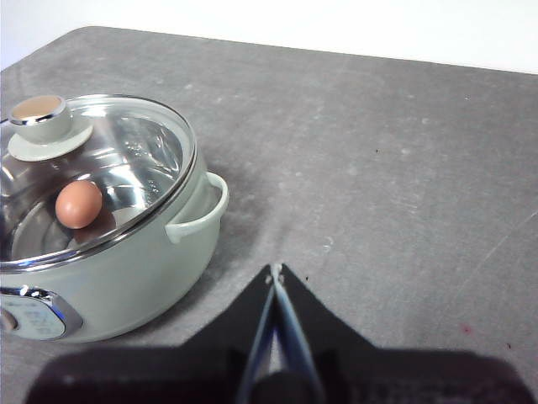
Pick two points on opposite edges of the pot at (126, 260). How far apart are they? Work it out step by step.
True size ~ 25.1 cm
Edges: (114, 94), (114, 336)
Size in the image = 336 - 94 = 242 px
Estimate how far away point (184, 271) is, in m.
0.357
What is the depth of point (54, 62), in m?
0.811
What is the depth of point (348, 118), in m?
0.604
